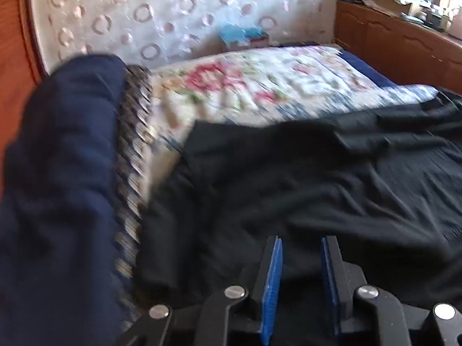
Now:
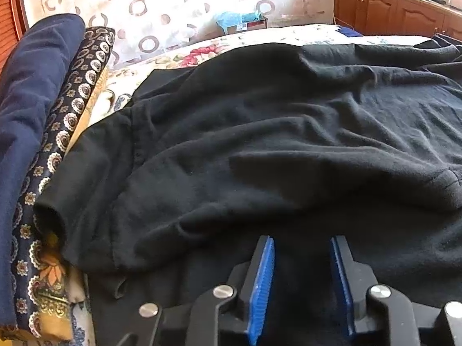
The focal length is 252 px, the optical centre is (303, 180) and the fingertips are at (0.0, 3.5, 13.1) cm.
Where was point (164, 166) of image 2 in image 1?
[236, 232]
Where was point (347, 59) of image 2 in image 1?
[369, 129]
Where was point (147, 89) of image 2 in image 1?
[198, 147]
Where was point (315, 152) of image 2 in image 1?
[349, 222]
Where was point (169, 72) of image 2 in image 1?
[214, 129]
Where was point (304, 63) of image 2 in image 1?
[337, 138]
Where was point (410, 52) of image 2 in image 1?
[418, 118]
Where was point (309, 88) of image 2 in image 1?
[340, 159]
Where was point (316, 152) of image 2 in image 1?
[350, 223]
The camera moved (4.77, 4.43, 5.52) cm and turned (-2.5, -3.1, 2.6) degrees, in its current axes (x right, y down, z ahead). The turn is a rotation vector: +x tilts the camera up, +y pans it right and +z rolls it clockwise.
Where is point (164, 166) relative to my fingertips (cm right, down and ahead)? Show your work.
Match in image 1: (236, 232)
Lens distortion: too large to triangulate
Estimated depth ≈ 14.5 cm
Right of the camera ≈ -9.0 cm
Down from the camera ≈ -1.0 cm
From the fingertips = (right, down, depth) - fingertips = (-9.0, -1.0, 14.5) - (0.0, 3.5, 13.1) = (-9.0, -4.5, 1.4) cm
Would closing now pinch that exact spot? no
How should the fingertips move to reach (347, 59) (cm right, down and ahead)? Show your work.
Match in image 1: (369, 129)
Lens distortion: too large to triangulate
Estimated depth ≈ 23.5 cm
Right of the camera ≈ 4.5 cm
Down from the camera ≈ -12.5 cm
From the fingertips = (right, down, depth) - fingertips = (4.5, -12.5, 23.5) - (0.0, 3.5, 13.1) = (4.5, -16.0, 10.4) cm
Would closing now pinch that exact spot? no
